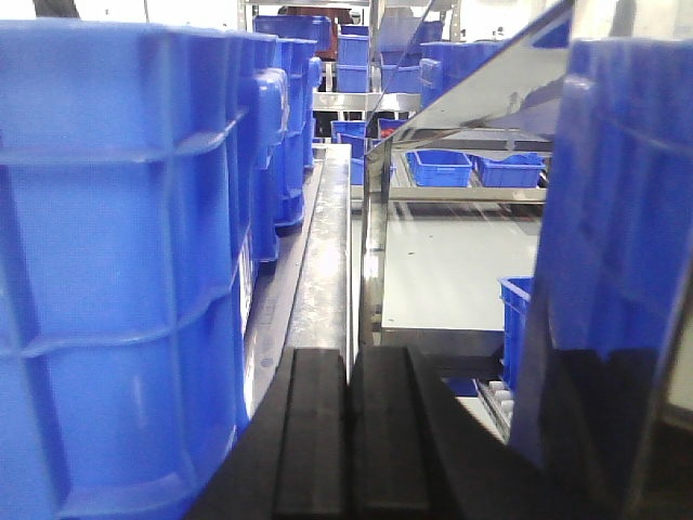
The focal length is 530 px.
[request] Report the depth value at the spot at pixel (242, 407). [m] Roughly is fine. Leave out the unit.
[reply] 0.24
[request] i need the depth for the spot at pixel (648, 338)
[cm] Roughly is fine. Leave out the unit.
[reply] 10
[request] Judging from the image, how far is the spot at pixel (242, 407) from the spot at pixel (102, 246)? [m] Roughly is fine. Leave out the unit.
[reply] 0.12
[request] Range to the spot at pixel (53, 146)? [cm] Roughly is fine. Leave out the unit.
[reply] 14
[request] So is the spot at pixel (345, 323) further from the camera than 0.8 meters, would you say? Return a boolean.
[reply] false
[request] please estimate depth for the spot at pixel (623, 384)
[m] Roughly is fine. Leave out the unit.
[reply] 0.11
